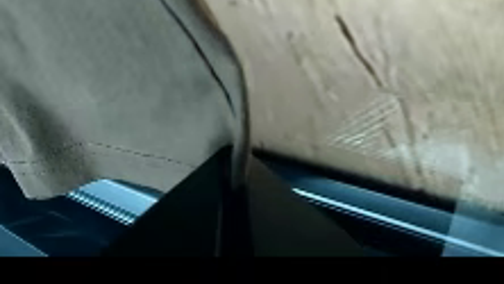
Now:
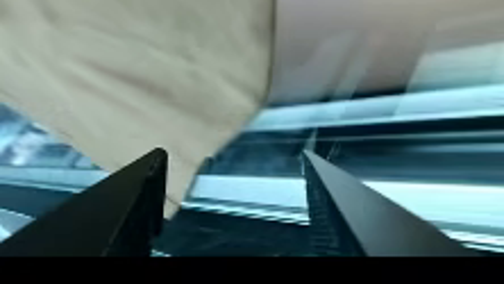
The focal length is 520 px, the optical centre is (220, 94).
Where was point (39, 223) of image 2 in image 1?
on the gripper
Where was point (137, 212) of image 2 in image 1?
on the gripper
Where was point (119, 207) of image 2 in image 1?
on the gripper
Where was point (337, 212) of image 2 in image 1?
on the gripper
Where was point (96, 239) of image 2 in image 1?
on the gripper
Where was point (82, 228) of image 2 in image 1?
on the gripper
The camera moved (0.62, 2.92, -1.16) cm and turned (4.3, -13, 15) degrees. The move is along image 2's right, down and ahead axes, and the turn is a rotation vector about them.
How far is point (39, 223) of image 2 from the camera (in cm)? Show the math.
Same point in image 1: it moves with the camera, so can't triangulate
Depth by eye ≈ 13.8 cm
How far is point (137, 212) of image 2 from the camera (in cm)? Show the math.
Same point in image 1: it moves with the camera, so can't triangulate
Depth by eye ≈ 16.4 cm
